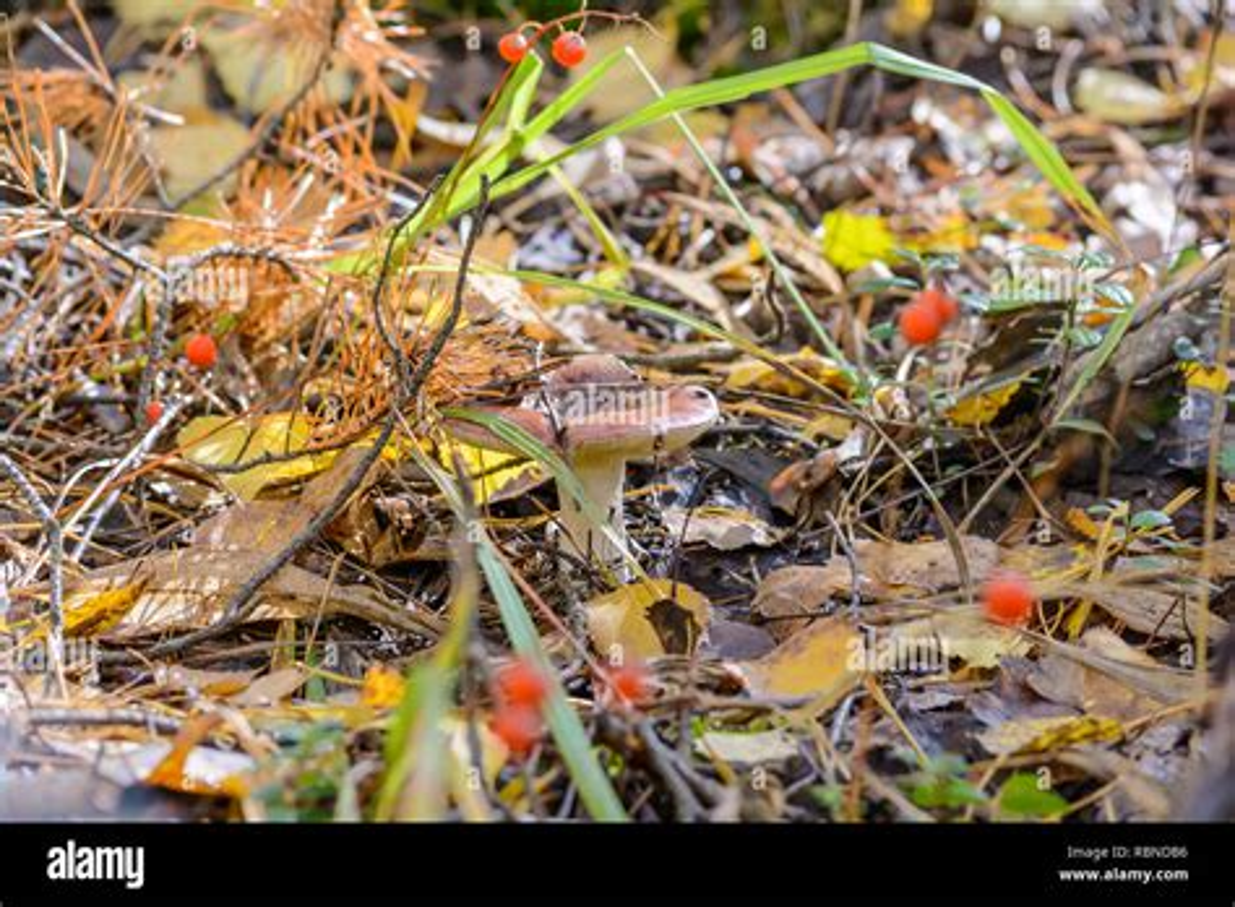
(1) Is the yellow leaf at (x=251, y=446) less than 600 millimeters out from the lens?
1) Yes 2) No
Solution: 2
(2) Estimate how far from the lens the surface at (x=1160, y=314) is.
1) 798 millimeters 2) 3373 millimeters 3) 6933 millimeters 4) 1641 millimeters
Solution: 1
(3) Give me the depth of the twig at (x=340, y=493).
1) 984 millimeters 2) 2061 millimeters 3) 680 millimeters 4) 1424 millimeters
Solution: 3
(4) Looking at this photo, what's the depth of the green grass blade at (x=832, y=69)?
1) 665 millimeters 2) 990 millimeters
Solution: 1
(5) The mushroom cap at (x=603, y=413) — depth?
1) 961 millimeters 2) 669 millimeters
Solution: 2
(6) I'm trying to figure out if the surface at (x=910, y=705) or the surface at (x=1124, y=457) is closer to the camera. Which?
1) the surface at (x=910, y=705) 2) the surface at (x=1124, y=457)
Solution: 1
